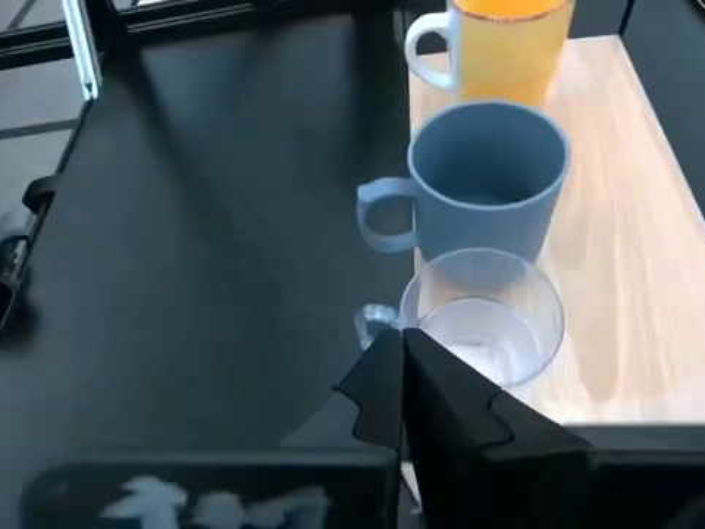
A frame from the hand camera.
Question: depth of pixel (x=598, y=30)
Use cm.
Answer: About 52.6 cm

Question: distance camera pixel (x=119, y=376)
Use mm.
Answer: About 370 mm

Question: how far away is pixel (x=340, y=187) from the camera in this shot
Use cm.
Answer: About 45.1 cm

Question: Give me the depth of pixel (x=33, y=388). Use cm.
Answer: About 37.5 cm

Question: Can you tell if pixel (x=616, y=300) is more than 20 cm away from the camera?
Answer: Yes

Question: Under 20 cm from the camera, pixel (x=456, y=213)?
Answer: No

